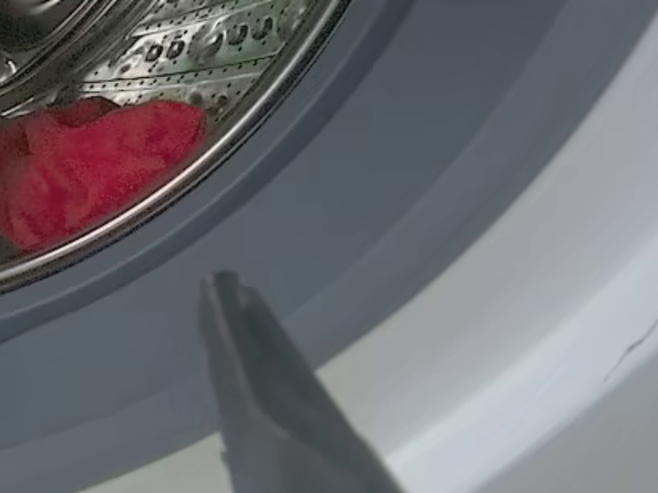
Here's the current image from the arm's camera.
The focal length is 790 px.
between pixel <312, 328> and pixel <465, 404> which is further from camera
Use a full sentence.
Looking at pixel <312, 328> and pixel <465, 404>, the one further back is pixel <465, 404>.
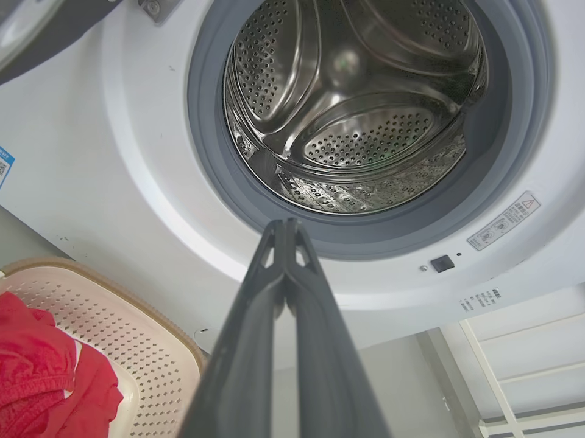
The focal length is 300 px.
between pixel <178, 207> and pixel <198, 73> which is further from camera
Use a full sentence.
Looking at pixel <178, 207> and pixel <198, 73>, the one further back is pixel <178, 207>.
